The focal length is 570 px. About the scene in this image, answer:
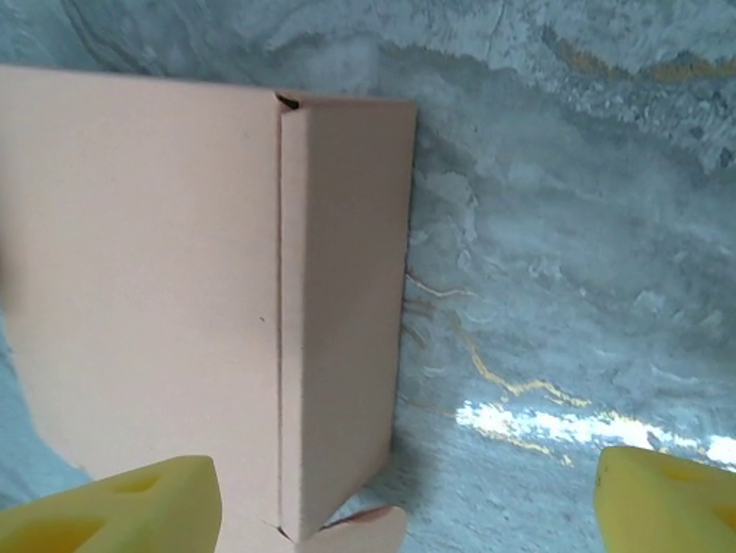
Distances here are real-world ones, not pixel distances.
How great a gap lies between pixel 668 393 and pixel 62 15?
9.52 inches

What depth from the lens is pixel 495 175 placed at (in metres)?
0.125

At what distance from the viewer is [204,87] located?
0.380ft

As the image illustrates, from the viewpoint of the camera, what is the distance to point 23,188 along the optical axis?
0.176 m

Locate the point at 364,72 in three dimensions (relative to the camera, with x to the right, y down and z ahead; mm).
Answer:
(-1, -51, 140)

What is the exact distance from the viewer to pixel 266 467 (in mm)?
135

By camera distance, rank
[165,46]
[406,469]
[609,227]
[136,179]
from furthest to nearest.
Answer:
[165,46]
[406,469]
[136,179]
[609,227]

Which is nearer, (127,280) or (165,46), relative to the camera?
(127,280)

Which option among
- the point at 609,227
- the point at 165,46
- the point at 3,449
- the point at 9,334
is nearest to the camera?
the point at 609,227

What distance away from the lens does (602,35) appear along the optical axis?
0.342 ft

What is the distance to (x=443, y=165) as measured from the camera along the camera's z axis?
13.3 cm

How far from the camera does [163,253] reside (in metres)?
0.138

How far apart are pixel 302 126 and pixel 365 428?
0.082 meters

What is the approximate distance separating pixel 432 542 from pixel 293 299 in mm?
95

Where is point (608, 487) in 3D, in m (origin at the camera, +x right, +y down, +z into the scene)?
(0.038, 0.033, 0.087)

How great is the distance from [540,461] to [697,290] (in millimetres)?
57

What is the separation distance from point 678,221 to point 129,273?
0.428 ft

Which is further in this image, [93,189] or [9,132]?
[9,132]

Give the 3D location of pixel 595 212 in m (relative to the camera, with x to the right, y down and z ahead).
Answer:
(0.047, -0.013, 0.113)

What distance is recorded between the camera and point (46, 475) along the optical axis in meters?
0.348

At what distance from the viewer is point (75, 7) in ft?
0.695

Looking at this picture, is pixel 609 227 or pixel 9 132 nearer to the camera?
pixel 609 227

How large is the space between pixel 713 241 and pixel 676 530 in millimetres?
58
